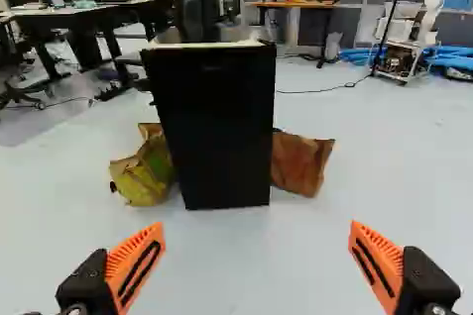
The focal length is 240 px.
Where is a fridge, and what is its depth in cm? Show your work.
Location: (216, 132)
Edges: (163, 129), (272, 123)
Span in pixels = √((272 - 163)² + (129 - 123)²) = 109 px
Real span ≈ 44.6 cm
Depth = focal length × real span / span in pixels = 240 × 44.6 / 109 = 98.2 cm
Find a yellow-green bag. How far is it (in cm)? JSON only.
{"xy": [147, 171], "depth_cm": 128.6}
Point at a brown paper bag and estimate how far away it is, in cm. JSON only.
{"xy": [301, 163], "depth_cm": 132.1}
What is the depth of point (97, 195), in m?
1.382
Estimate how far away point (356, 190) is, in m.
1.394
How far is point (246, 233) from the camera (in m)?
1.177
